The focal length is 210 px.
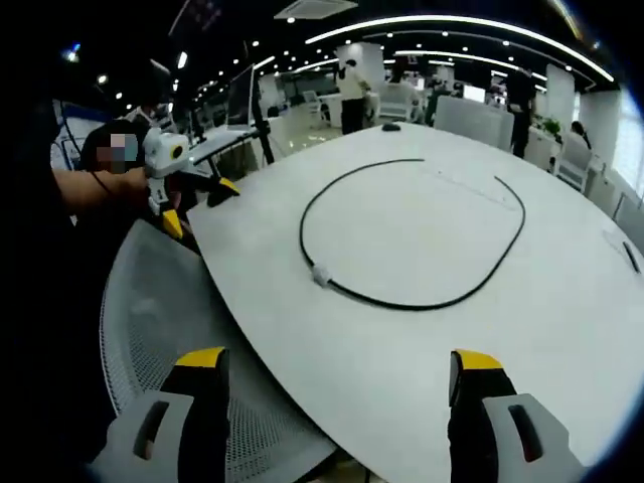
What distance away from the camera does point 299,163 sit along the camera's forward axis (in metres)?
0.630

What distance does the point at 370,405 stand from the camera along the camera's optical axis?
0.574 feet

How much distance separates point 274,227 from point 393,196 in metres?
0.250

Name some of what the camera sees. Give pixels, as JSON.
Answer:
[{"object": "mesh chair", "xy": [152, 313]}, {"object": "cable", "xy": [486, 280]}]

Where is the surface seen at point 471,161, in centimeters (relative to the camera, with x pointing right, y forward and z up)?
(40.9, 48.7, 25.8)

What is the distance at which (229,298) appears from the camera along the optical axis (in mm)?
308

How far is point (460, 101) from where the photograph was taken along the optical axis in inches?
30.66

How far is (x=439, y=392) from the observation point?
0.543 feet

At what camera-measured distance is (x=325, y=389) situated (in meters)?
0.195

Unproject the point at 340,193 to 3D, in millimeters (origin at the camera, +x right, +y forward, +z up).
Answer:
(20, 455, 122)

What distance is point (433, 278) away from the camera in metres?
0.268

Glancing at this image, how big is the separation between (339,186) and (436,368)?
1.351ft

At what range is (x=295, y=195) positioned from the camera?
0.486 meters

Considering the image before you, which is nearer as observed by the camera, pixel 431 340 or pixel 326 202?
pixel 431 340

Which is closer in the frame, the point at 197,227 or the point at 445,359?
the point at 445,359

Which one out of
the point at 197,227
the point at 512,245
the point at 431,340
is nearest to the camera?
the point at 431,340

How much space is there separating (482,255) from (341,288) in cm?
22.6

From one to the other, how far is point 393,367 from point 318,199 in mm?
361
